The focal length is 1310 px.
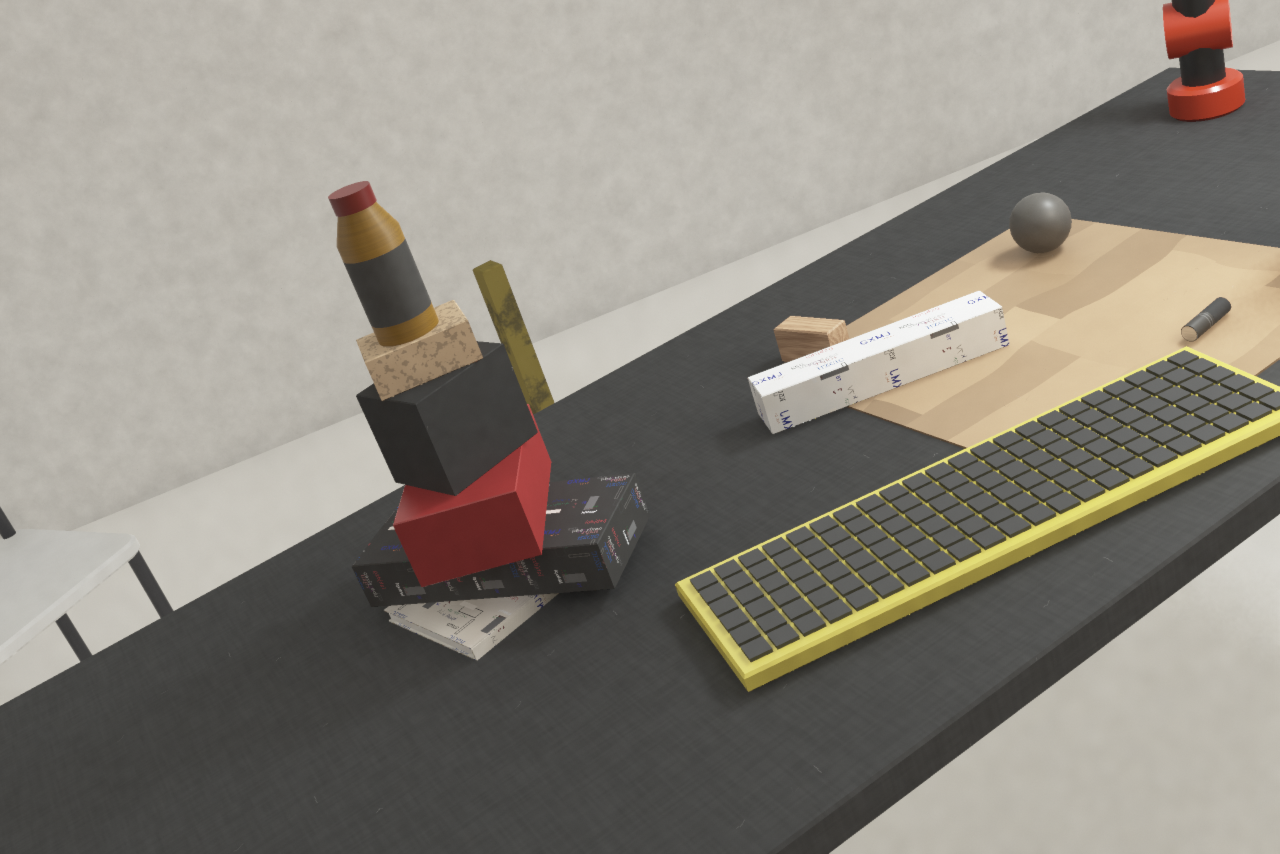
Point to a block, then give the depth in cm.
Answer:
[808, 336], 117.6 cm

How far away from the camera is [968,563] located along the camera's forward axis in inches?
33.27

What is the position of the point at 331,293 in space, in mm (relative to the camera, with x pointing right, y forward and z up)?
(-894, 3800, 387)

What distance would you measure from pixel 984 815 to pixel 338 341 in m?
2.541

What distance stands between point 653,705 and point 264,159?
310.0cm

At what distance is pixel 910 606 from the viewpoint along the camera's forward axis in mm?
836

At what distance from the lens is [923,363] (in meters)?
1.103

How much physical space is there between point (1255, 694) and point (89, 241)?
304.4 cm

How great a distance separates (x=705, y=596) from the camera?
89.7cm

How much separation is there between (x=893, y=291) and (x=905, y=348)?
0.668 ft

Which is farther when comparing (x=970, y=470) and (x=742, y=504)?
(x=742, y=504)

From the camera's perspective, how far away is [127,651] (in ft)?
3.677

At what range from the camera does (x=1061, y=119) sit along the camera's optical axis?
166.89 inches

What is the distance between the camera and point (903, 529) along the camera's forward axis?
0.896 metres

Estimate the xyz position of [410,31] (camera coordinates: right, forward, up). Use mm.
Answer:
(-629, 3596, 1084)

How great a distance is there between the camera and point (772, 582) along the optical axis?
887 millimetres

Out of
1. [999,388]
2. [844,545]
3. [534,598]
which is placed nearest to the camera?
[844,545]

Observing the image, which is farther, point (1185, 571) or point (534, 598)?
point (534, 598)
